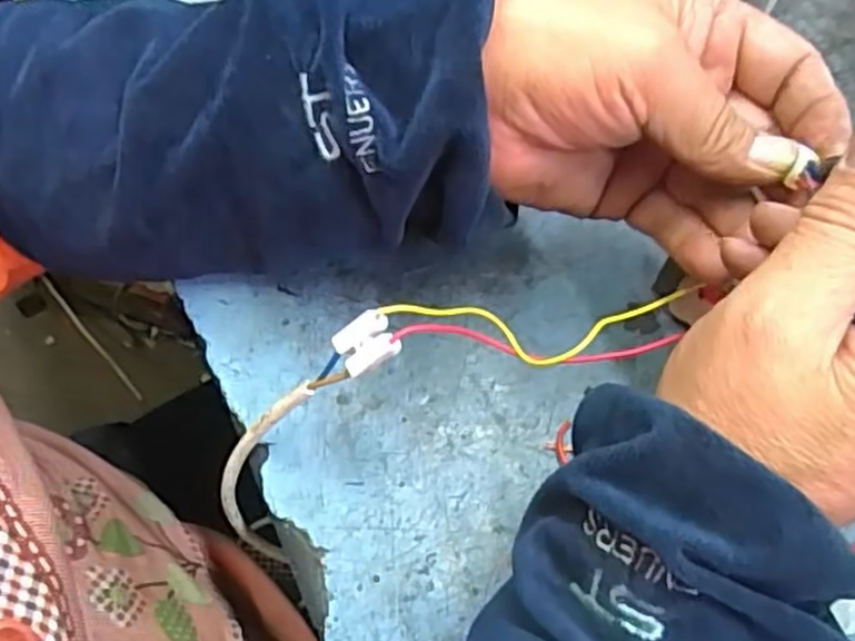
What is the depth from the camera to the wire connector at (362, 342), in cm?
29.7
